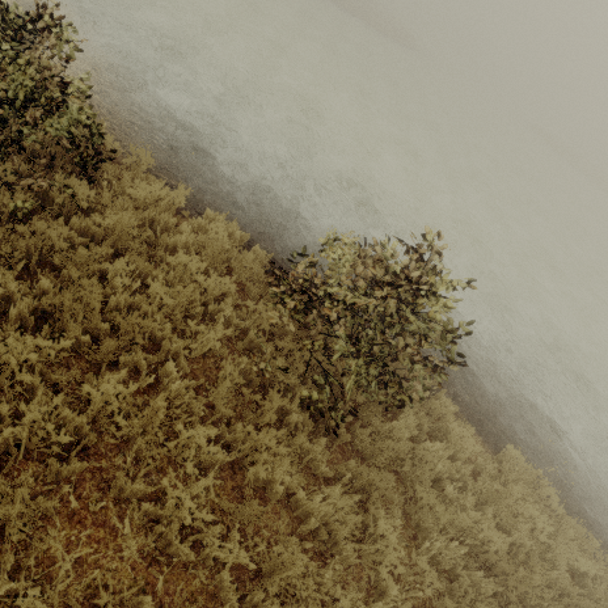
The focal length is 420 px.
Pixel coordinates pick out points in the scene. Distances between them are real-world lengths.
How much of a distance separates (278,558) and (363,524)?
139 centimetres

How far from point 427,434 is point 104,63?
33.4 feet

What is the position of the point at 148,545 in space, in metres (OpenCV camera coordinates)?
(-1.45, 2.22, 3.93)

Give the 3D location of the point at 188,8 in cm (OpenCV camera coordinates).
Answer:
(-446, -1133, 1497)

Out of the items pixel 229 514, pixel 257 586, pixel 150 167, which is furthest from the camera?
pixel 150 167

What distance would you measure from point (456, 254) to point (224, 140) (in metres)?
7.84

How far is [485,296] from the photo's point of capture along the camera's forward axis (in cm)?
1225

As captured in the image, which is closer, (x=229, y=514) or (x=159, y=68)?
(x=229, y=514)

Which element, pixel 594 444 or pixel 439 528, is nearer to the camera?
pixel 439 528

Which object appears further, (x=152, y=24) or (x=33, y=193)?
(x=152, y=24)

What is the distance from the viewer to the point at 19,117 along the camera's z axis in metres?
4.68

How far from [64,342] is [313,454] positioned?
3127 mm

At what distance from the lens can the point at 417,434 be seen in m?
6.86

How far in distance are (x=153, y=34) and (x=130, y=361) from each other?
37.1 feet

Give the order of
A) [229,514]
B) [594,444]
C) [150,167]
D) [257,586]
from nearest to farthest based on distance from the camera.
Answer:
1. [257,586]
2. [229,514]
3. [150,167]
4. [594,444]

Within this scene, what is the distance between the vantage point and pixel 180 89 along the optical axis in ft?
33.5

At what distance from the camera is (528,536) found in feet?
21.1

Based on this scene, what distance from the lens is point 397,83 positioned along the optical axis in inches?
1097

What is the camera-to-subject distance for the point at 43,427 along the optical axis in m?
3.85

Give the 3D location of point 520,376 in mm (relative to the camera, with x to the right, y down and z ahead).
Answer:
(4892, 1611, 10171)

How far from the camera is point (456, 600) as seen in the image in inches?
205

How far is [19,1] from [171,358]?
31.7ft

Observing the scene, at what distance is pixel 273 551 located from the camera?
430 cm
